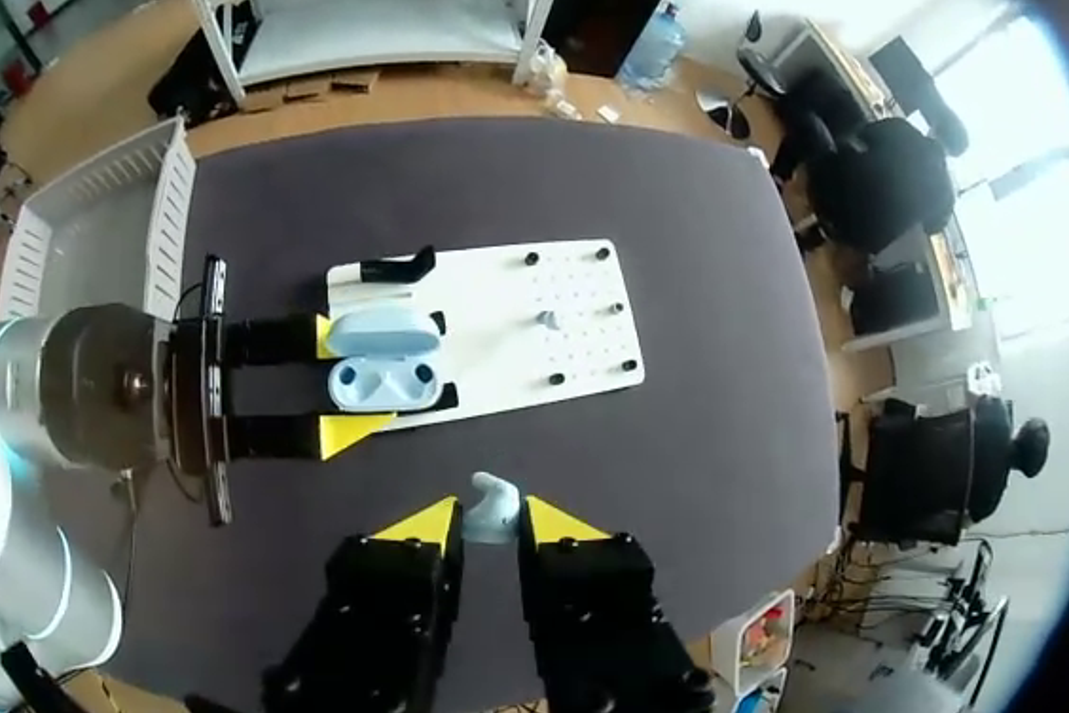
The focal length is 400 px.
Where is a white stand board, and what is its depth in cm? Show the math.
Location: (503, 357)
Opposite edges: (471, 251), (499, 411)
Size in pixels = √((499 − 471)² + (411 − 251)²) = 162 px
Actual size ≈ 15.7 cm
Depth = focal length × actual size / size in pixels = 400 × 15.7 / 162 = 38.8 cm
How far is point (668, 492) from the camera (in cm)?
38.9
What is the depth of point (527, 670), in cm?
32.8
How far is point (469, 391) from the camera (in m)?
0.360
